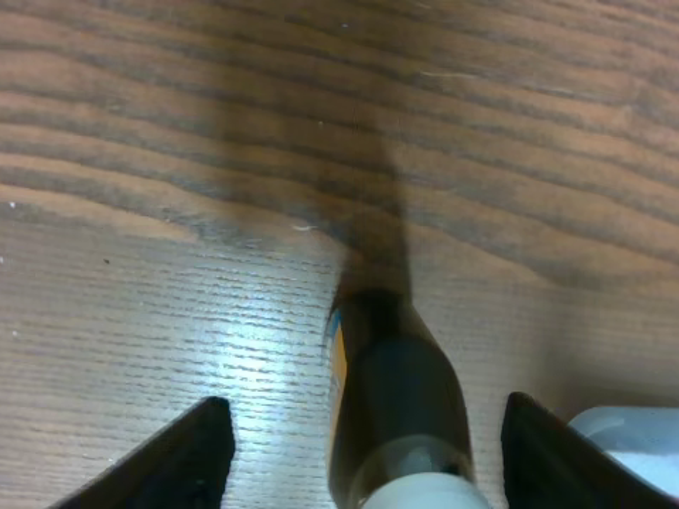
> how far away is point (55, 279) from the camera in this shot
around 0.165 meters
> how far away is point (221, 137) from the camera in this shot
around 0.159 meters
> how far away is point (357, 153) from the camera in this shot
around 0.164 meters
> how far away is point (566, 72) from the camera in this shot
around 0.164 meters
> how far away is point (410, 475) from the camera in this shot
around 0.085 meters
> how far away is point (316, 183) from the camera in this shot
around 0.165 meters
